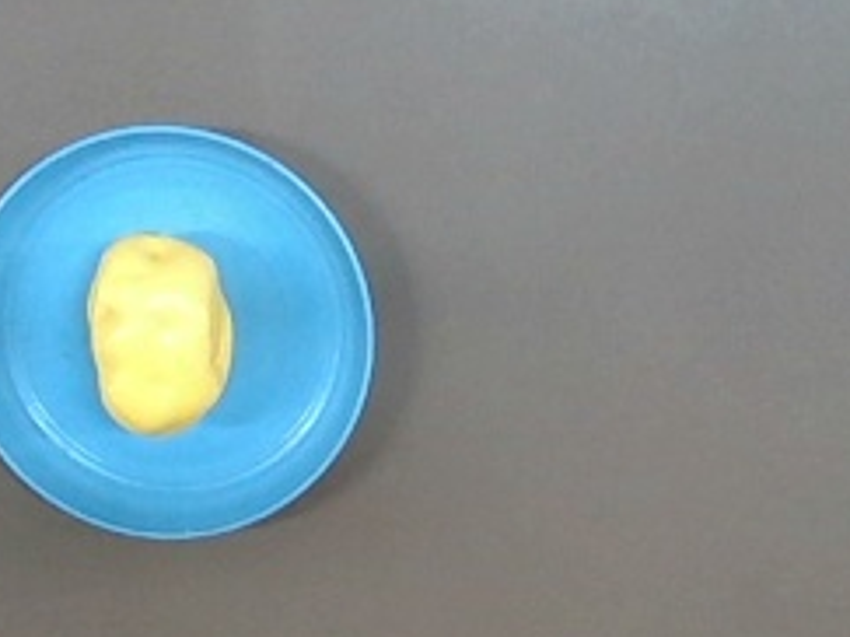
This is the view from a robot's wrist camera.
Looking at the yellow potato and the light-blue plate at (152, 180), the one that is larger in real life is the light-blue plate.
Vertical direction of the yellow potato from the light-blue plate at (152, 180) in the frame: down
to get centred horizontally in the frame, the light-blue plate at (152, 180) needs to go right.
